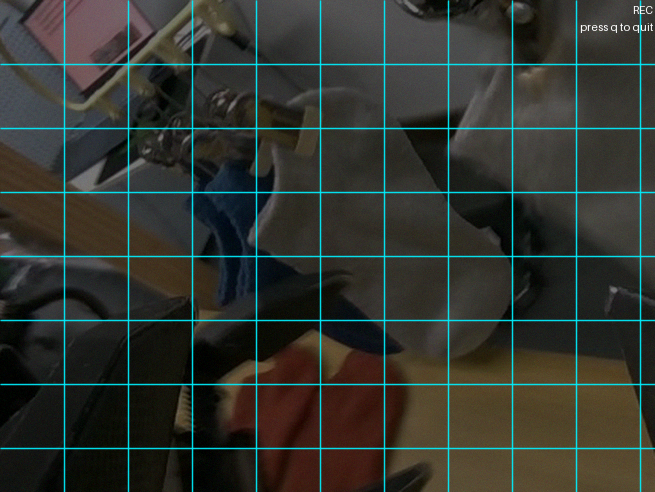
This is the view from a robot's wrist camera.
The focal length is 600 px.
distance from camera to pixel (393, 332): 0.342 meters.
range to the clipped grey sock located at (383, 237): 0.309 meters.
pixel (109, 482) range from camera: 0.070 meters.
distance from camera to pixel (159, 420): 0.087 meters.
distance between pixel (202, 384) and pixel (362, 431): 0.222 meters.
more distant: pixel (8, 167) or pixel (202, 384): Pixel (8, 167).
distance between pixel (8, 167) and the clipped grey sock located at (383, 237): 0.396 meters.
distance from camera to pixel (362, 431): 0.400 meters.
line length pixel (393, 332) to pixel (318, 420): 0.129 meters.
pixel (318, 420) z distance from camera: 0.435 meters.
